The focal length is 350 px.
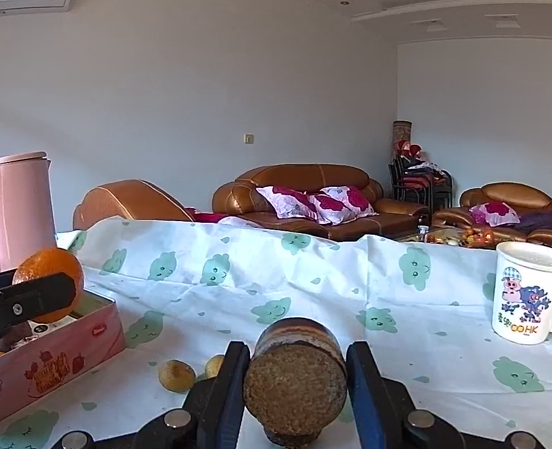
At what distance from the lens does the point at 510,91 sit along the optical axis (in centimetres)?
341.0

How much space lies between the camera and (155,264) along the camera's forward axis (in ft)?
1.751

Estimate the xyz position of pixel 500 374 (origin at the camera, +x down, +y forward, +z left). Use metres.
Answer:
(0.132, 0.249, -0.204)

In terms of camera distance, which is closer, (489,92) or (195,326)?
(195,326)

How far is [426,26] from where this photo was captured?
367.2 cm

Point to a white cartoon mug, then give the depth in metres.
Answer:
(533, 294), 0.281 metres

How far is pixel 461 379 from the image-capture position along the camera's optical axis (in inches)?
9.85

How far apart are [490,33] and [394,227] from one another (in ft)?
9.809

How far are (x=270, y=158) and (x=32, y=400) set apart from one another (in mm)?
3254

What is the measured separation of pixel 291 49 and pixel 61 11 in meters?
2.281

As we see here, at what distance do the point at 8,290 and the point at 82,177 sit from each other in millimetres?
2539

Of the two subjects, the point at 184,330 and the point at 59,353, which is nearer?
the point at 59,353

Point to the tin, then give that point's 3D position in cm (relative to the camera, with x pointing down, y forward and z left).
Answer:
[35, 370], at (11.1, 21.7, 20.0)

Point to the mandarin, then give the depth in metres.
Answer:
[49,263], 0.165 metres

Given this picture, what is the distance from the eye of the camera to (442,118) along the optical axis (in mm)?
4172

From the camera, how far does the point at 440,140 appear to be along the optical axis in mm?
4230

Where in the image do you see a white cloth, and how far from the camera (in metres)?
[490,409], 0.205 metres

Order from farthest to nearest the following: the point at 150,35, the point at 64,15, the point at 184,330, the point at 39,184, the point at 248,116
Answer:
the point at 248,116, the point at 150,35, the point at 64,15, the point at 39,184, the point at 184,330

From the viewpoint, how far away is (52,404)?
0.210 m

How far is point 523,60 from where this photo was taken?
319.6 centimetres

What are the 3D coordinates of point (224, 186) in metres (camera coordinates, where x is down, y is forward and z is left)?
(-0.328, 2.982, 0.445)
